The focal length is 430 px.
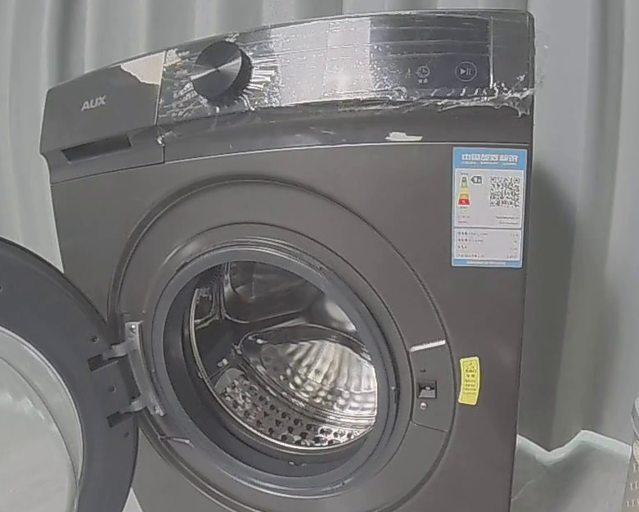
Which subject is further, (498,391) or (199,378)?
(199,378)

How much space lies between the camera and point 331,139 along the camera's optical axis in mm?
411

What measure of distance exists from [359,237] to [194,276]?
20.5 centimetres

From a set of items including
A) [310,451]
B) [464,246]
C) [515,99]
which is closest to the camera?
[515,99]

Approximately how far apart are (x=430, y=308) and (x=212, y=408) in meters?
0.38

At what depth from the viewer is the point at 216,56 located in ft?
1.41

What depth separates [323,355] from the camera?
0.81 meters

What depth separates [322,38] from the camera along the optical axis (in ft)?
1.32

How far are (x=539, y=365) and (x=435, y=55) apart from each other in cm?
79.9

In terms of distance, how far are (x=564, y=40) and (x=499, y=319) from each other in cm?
72.4

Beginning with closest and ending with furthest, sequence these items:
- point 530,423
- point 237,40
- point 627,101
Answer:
1. point 237,40
2. point 627,101
3. point 530,423

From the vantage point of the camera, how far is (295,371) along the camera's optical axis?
0.82m

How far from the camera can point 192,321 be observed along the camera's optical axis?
0.63 metres

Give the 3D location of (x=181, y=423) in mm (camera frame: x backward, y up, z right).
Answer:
(-571, -218, -199)

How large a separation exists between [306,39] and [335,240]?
0.20 meters

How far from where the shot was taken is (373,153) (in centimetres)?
40.0

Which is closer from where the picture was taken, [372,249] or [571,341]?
[372,249]

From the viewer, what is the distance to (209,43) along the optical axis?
1.481ft

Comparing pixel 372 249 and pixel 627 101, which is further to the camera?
pixel 627 101

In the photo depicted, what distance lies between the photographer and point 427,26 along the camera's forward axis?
14.40 inches

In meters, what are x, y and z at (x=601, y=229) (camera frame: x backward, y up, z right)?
(-0.817, 0.080, 0.619)

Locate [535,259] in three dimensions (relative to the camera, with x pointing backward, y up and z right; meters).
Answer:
(-0.870, 0.003, 0.474)

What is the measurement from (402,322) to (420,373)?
59 millimetres
